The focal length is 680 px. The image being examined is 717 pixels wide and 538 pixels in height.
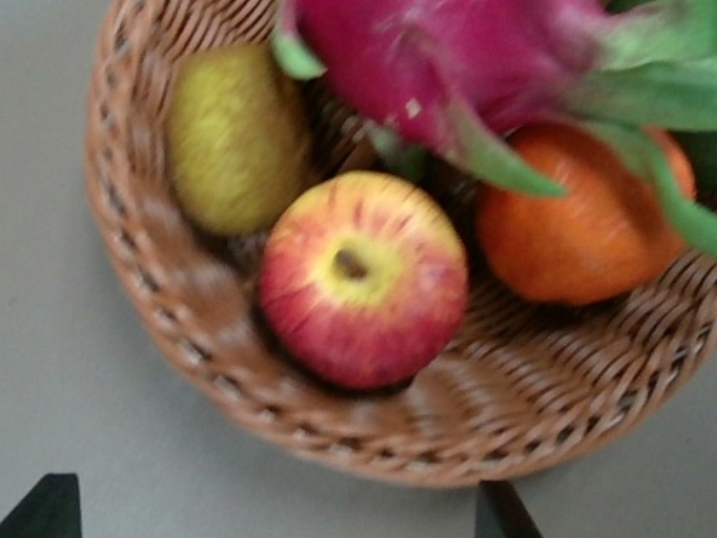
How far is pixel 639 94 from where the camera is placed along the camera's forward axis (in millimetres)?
196

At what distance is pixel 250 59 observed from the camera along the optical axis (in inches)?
8.89

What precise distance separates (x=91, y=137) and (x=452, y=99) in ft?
0.39

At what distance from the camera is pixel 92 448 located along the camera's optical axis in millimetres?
268

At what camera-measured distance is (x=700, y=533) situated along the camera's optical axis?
0.28m

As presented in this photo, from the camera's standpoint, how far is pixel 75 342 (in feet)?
0.90

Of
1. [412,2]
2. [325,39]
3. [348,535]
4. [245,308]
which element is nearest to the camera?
[412,2]

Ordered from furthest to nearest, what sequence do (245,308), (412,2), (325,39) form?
1. (245,308)
2. (325,39)
3. (412,2)

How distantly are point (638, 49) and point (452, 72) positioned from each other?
0.05 m

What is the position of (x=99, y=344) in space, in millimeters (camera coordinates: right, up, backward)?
(-107, -31, -274)

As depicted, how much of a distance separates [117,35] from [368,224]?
0.11m

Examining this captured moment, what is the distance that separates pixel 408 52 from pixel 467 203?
0.10m

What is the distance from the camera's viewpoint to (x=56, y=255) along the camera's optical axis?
0.28m

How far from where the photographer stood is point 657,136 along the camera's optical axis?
21.4 centimetres

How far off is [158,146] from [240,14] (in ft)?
0.23

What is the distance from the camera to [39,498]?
132 mm

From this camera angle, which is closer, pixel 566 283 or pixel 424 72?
pixel 424 72

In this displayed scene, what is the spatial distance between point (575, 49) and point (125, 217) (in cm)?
14.9

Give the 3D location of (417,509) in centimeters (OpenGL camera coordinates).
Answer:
(2.4, -9.8, -27.6)

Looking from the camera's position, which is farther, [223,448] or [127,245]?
[223,448]

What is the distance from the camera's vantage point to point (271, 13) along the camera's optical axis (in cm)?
27.8

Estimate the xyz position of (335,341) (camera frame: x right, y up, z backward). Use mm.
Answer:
(-7, -23, -211)

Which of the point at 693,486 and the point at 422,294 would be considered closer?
the point at 422,294
